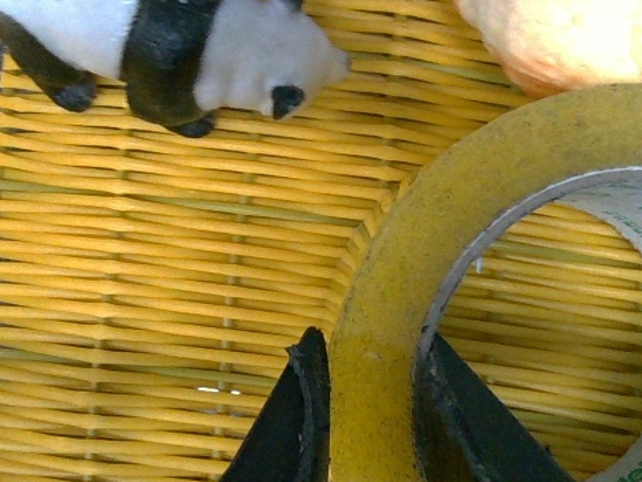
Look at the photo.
Operator: Tell me the distance between pixel (290, 463) and the panda at (155, 29). (in centimeters) Round it. Digits only.
Robot: 8
Operator: What's the z-distance of pixel (290, 463) from the camera? (in centimeters) Round it. Digits only.
Robot: 7
Operator: is pixel (103, 256) further away than 10cm from cam
(Y/N)
Robot: Y.
Operator: So how far away from us is the panda at (155, 29) in this picture? (in centimeters) Round it. Digits only.
Robot: 10
Operator: Taking 30cm as the threshold, is pixel (259, 351) beyond it from the camera? (Y/N)
Robot: N.
Operator: What's the range from the camera to pixel (425, 74)? (in centimeters) Round it. Digits only.
Robot: 15
Operator: Tell me whether pixel (177, 267) is closer to the camera than pixel (433, 377). (Y/N)
Robot: N.
